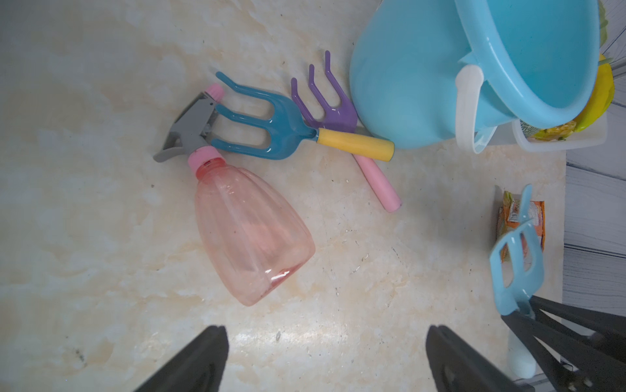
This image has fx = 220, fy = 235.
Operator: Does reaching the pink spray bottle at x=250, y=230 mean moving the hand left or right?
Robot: left
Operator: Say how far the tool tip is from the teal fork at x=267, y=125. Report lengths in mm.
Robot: 213 mm
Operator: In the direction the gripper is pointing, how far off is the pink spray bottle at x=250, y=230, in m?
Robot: 0.085 m
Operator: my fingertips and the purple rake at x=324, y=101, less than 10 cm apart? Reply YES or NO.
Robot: NO
